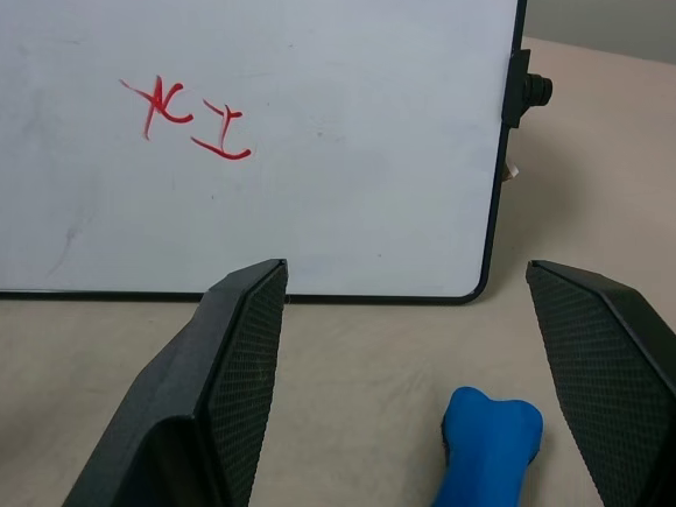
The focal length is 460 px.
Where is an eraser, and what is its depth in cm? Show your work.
Position in the image: (490, 446)
Edge pixels: (445, 445), (535, 457)
Span in pixels = sqrt((535 - 445)^2 + (457 - 445)^2) = 91 px
Real span: about 3.2 cm
Depth = focal length * real span / span in pixels = 460 * 3.2 / 91 = 16.2 cm
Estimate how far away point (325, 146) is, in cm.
20.9
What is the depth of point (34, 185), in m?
0.194
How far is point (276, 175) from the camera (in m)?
0.210
